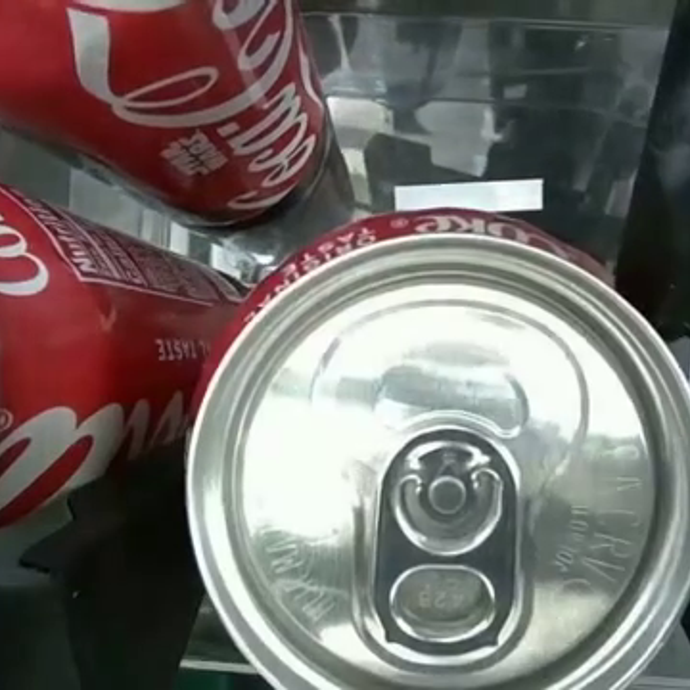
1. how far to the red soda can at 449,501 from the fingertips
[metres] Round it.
Distance is 0.04 meters.
